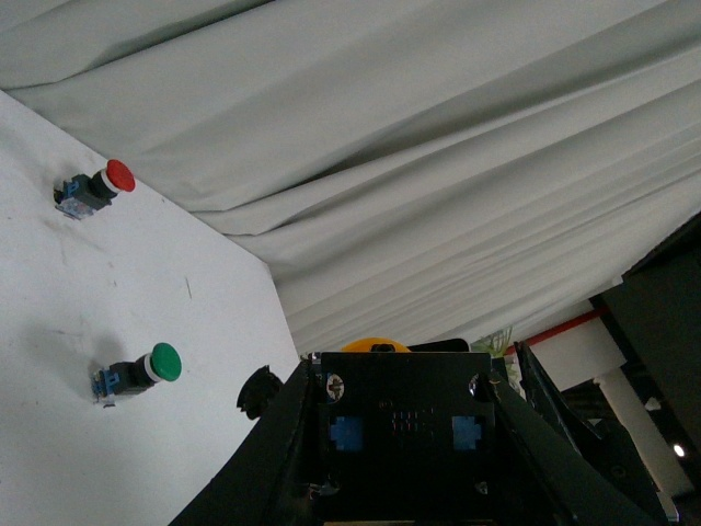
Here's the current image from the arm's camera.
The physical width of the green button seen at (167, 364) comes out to 29 mm.
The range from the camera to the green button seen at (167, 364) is 406 mm.
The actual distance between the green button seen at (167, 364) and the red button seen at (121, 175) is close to 212 mm.
